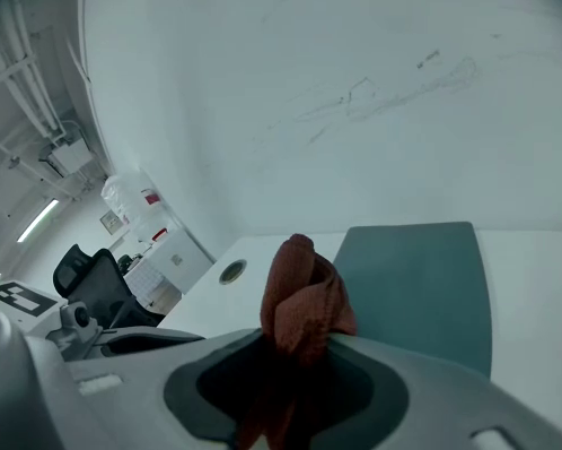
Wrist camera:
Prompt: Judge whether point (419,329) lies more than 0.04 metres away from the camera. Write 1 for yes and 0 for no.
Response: 1

